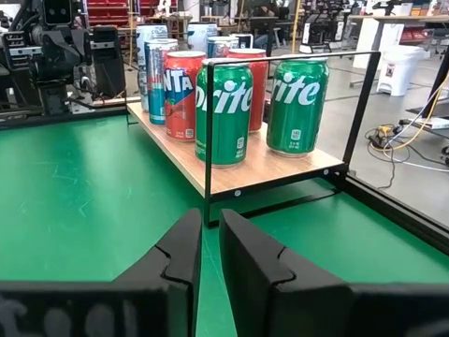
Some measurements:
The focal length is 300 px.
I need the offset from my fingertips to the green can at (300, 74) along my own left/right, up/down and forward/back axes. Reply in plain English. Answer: My fingers reach the green can at (300, 74) once I move 12.6cm right, 3.6cm up and 26.9cm forward.
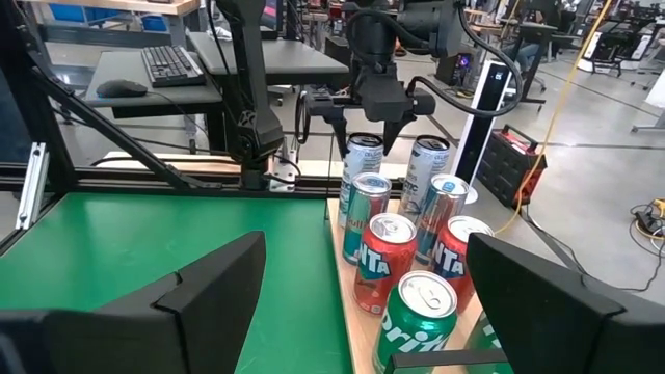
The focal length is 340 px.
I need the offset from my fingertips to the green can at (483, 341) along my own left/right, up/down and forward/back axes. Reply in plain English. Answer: My fingers reach the green can at (483, 341) once I move 13.9cm right, 21.1cm down and 16.7cm forward.
